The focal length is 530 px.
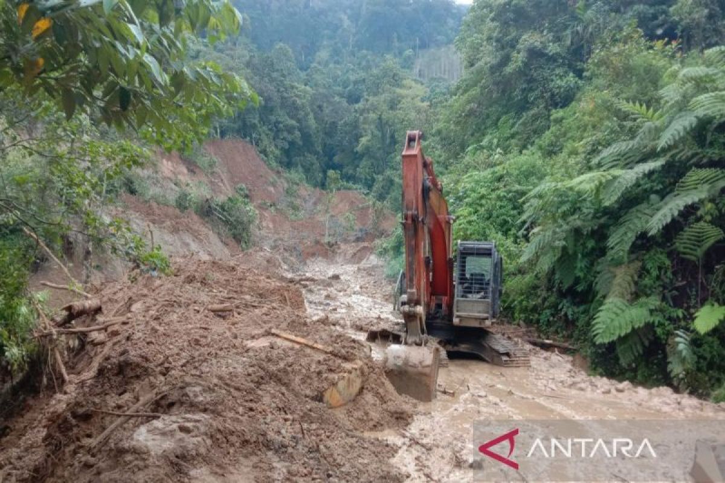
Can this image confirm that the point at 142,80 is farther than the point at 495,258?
No

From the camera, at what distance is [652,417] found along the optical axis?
6.57 metres

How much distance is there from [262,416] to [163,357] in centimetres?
161

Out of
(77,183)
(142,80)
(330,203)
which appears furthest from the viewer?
(330,203)

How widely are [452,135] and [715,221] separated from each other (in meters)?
17.6

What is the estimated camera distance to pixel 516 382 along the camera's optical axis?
8.12 m

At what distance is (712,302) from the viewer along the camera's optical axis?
25.0 ft

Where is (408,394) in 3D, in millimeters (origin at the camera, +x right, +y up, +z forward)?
(568, -1906, 6598)

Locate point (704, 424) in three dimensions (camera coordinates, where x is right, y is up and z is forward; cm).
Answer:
(400, -215, 621)

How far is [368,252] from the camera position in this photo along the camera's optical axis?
29297 mm

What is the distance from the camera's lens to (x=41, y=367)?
20.0 feet

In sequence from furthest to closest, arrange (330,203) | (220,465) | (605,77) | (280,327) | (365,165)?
1. (365,165)
2. (330,203)
3. (605,77)
4. (280,327)
5. (220,465)

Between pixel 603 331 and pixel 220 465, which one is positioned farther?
pixel 603 331

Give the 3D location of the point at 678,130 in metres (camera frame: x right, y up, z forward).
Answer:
(4.95, 1.74, 8.30)

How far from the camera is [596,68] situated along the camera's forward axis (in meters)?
15.5

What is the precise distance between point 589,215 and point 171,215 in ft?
54.2

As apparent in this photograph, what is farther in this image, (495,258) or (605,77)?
(605,77)

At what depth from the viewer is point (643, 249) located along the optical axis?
9.06 m

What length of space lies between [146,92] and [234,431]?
8.85 ft

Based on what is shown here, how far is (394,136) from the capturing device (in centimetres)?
4656

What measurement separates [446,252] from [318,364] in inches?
138

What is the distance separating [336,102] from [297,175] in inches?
417

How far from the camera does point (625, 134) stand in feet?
35.7
